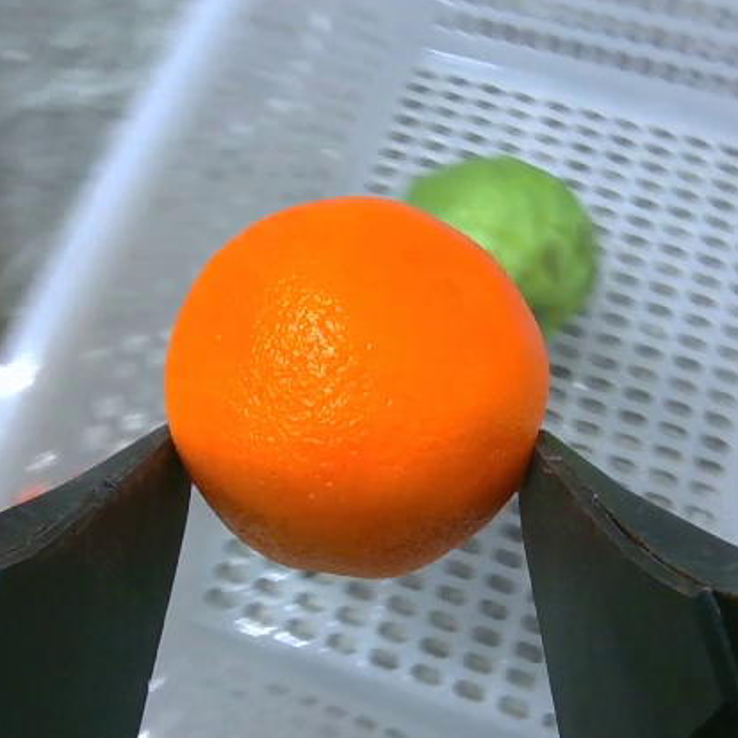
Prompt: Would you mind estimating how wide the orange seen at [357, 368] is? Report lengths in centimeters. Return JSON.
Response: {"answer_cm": 6.9}

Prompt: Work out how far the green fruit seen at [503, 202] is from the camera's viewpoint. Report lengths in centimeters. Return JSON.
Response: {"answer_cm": 22.9}

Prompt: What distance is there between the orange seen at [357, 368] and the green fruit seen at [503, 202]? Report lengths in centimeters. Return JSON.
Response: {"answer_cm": 13.3}

